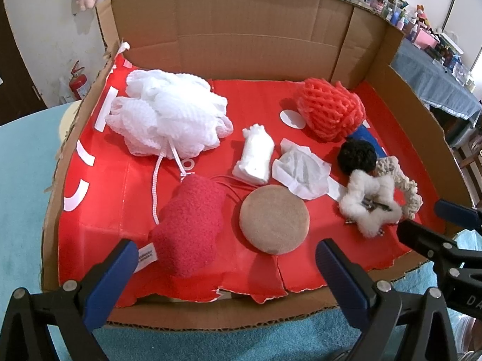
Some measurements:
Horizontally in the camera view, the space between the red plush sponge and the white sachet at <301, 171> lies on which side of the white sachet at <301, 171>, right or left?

Left.

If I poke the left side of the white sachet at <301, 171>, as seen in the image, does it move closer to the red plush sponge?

No.

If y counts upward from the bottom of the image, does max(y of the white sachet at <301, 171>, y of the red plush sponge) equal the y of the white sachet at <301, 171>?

Yes.

